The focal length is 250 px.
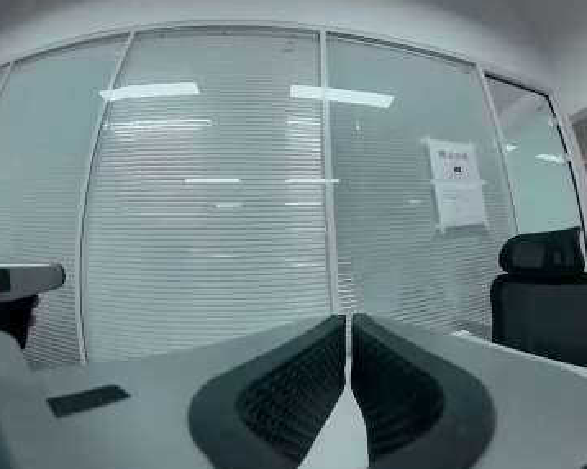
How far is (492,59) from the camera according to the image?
43.59 inches

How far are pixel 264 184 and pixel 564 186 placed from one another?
2.039 metres

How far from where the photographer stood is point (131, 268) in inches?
38.45

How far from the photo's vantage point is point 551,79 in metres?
1.118

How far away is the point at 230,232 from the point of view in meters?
0.995

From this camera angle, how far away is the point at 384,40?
1065 mm

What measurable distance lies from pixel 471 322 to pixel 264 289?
947 mm

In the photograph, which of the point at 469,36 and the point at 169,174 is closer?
the point at 169,174

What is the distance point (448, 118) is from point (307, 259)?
1.039m

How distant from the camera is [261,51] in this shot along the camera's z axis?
1079 mm

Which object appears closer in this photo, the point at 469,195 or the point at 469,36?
the point at 469,195

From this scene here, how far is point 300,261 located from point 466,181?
0.897m

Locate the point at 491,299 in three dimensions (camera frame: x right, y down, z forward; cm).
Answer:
(76.5, 28.8, 79.0)

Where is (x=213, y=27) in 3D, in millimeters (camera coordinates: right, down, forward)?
(-482, -1068, 1069)

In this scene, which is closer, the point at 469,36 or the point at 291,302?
the point at 291,302

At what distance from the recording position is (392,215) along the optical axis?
3.287ft

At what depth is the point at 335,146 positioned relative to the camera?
1.024m

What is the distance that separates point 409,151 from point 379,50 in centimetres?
64.5

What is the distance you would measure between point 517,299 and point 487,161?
0.785 m

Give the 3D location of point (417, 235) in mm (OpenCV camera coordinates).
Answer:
(535, 13, 996)

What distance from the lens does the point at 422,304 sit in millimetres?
968
